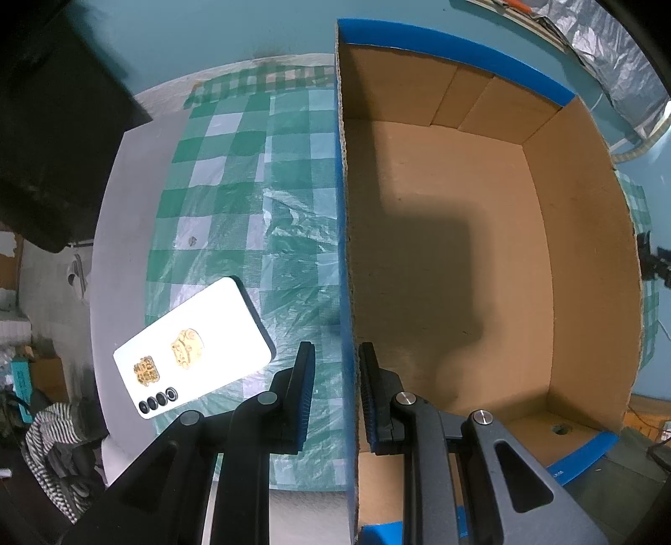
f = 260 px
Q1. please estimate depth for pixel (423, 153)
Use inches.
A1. 8.0

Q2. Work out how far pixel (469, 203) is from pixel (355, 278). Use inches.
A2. 4.9

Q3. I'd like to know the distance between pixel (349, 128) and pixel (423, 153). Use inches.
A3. 2.8

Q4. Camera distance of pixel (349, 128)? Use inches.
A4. 8.0

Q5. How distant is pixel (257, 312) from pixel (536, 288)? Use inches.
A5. 10.1

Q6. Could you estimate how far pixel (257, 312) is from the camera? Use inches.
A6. 7.4

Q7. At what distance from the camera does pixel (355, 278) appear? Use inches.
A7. 7.5

